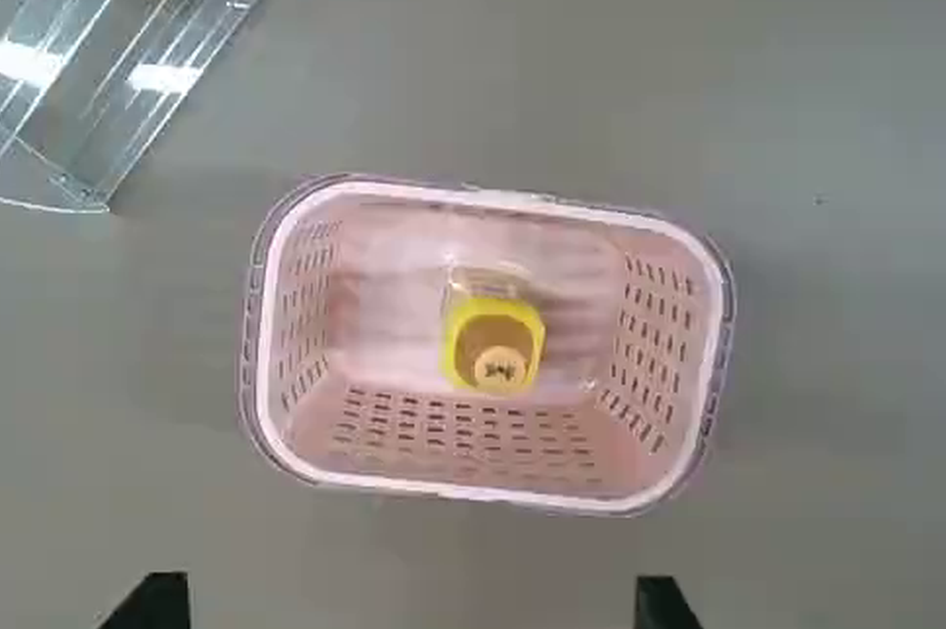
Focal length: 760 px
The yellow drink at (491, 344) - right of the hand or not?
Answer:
Yes
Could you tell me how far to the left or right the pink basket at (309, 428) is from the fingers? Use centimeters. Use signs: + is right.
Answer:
-10.0
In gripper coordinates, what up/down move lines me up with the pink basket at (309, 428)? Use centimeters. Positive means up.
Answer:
-5.7
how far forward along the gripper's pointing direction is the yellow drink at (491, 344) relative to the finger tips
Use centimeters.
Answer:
30.7
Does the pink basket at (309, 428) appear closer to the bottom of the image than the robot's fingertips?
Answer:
No
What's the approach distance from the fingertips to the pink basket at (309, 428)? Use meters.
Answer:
0.364
